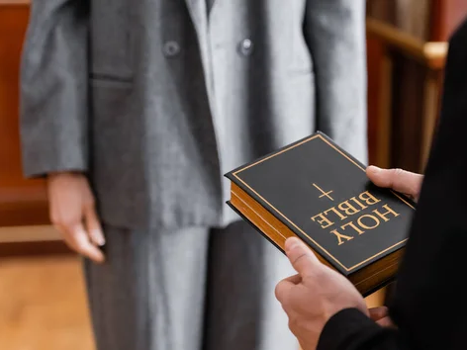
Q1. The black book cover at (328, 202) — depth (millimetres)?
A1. 1072

